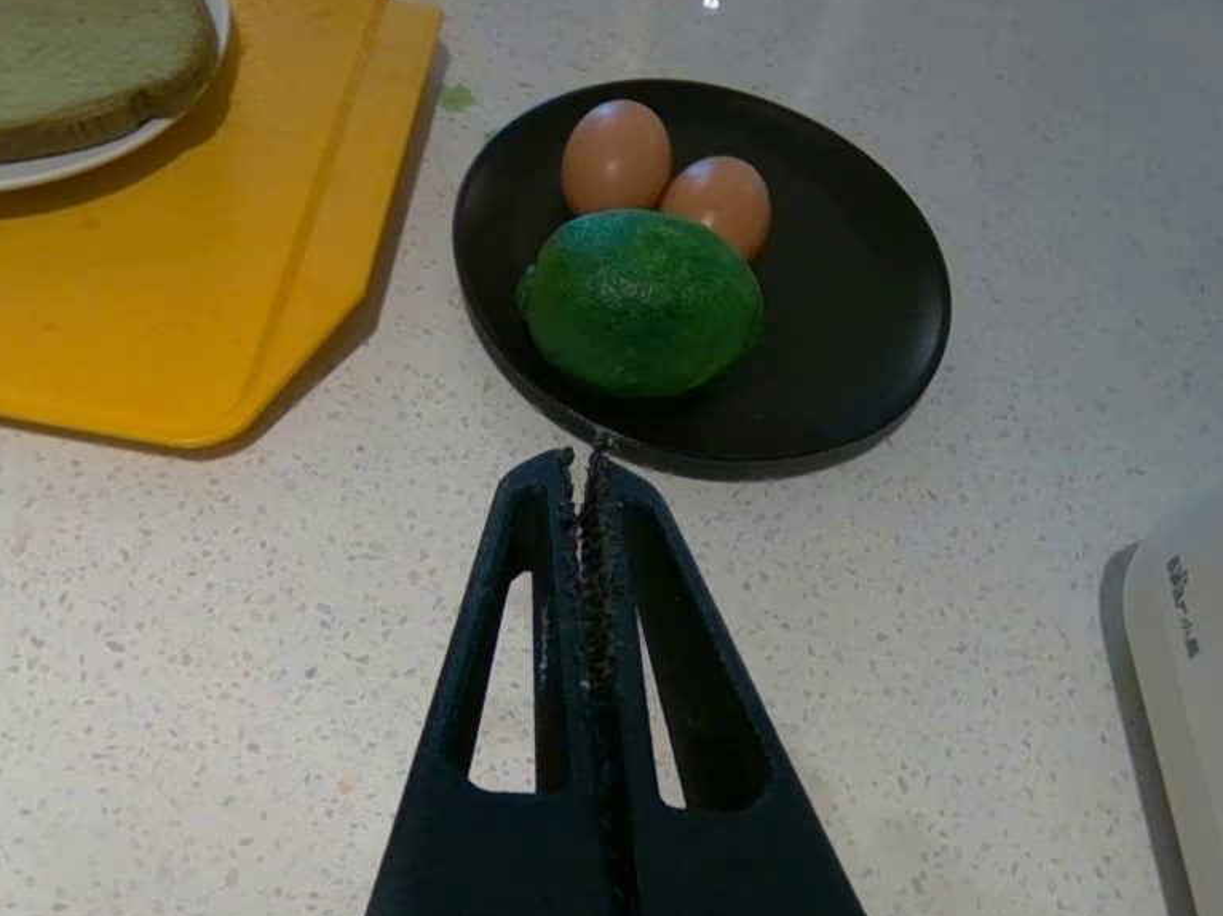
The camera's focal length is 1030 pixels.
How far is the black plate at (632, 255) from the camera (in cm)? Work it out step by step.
Real size ≈ 19.9 cm
Opposite edges: (459, 198), (939, 358)
Apparent size = √((939 - 459)² + (358 - 198)²) = 506 px
Depth = focal length × real size / apparent size = 1030 × 19.9 / 506 = 40.5 cm
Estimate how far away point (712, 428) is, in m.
0.379
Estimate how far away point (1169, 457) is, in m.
0.411
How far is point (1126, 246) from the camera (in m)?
0.463
